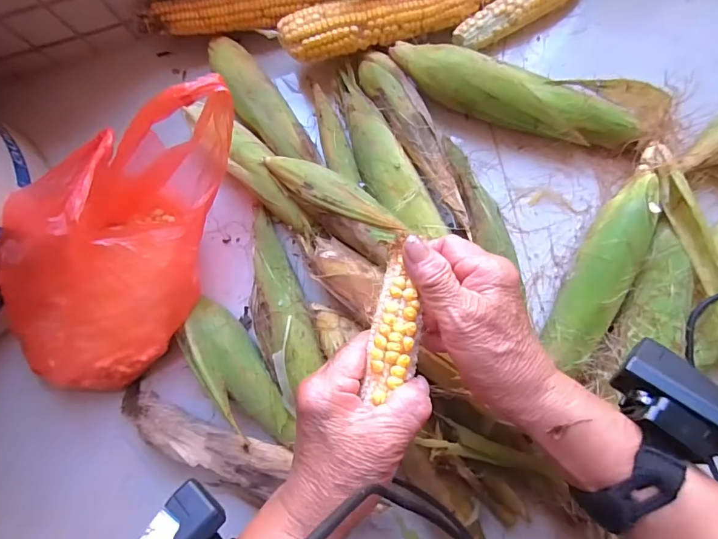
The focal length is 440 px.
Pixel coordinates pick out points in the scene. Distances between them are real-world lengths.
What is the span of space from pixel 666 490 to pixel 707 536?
2.3 cm

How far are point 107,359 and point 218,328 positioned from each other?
114 mm

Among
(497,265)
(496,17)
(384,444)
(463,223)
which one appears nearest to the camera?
(384,444)

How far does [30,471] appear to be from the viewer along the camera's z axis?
0.58 metres

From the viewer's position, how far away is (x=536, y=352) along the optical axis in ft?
0.80

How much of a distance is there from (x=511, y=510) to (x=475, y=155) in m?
0.34

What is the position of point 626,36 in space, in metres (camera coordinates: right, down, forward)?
(0.275, -0.239, 0.453)

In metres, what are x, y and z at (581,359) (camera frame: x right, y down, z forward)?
(0.194, 0.078, 0.384)

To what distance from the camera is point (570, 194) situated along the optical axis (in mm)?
443

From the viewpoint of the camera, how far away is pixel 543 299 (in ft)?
1.42

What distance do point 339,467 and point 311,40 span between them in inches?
14.57

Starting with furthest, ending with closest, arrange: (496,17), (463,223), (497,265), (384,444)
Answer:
(496,17), (463,223), (497,265), (384,444)

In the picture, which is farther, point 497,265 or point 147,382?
point 147,382

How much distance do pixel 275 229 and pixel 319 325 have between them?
0.384 ft

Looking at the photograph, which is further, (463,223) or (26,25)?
(26,25)

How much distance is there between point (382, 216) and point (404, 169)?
0.07 meters

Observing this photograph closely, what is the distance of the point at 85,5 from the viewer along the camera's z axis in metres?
0.43

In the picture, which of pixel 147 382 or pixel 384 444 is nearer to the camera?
pixel 384 444

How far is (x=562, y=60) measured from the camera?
45.7 cm

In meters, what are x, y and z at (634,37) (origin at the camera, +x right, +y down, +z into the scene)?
(0.283, -0.238, 0.452)

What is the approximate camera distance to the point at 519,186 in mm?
447

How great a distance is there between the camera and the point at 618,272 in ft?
1.26

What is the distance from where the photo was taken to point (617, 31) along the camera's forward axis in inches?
17.89
